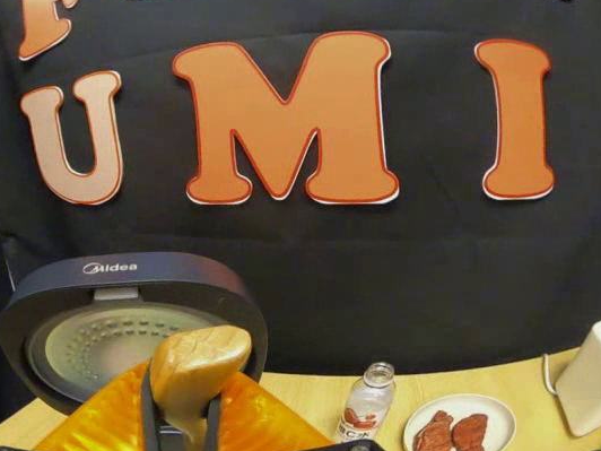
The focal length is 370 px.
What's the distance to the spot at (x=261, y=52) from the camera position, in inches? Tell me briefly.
The camera sees the spot at (x=261, y=52) at a depth of 21.1 in.
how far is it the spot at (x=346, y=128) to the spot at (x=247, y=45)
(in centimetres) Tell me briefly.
Going straight from the spot at (x=346, y=128) to the spot at (x=247, y=45) covers 22.7 cm.
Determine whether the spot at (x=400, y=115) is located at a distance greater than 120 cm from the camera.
Nope.
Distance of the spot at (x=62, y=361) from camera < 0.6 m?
Yep.
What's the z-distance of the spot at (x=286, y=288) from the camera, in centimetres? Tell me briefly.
Along the camera's viewing axis, the spot at (x=286, y=288) is 65.7 cm out.
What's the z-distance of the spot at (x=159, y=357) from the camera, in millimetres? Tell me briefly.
The z-distance from the camera to the spot at (x=159, y=357) is 109 mm.
